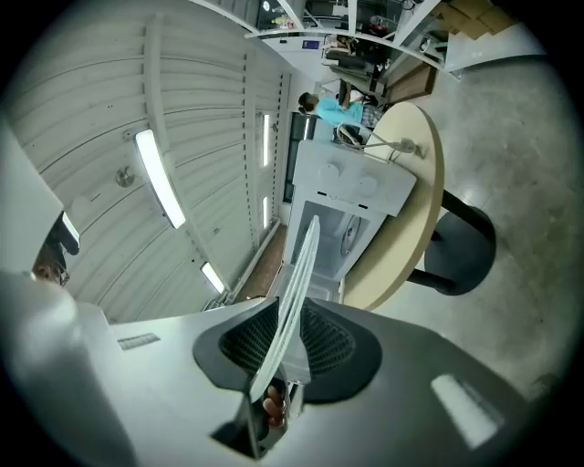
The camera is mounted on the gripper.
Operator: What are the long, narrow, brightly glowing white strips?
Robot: They are ceiling lights.
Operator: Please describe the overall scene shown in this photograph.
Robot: The photograph is a sideways, wide-angle view of an indoor space with a ribbed white ceiling and a smooth grey floor. A white microwave with its door open rests on a rounded, pale-topped table with a dark base. In the foreground, a gripper holds a pale, slender object, while shelving and assorted items are visible in the background.
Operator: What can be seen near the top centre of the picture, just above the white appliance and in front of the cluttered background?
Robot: It is a person wearing a bright blue top.
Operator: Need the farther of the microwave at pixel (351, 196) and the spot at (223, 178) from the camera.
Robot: the spot at (223, 178)
